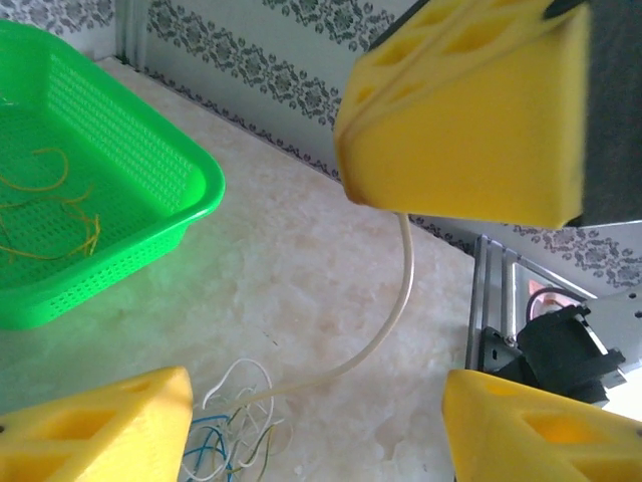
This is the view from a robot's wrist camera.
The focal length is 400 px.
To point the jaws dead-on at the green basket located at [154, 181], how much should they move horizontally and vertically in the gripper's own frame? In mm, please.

Left 191 millimetres, then down 64 millimetres

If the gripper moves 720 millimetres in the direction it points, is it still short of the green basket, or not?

No

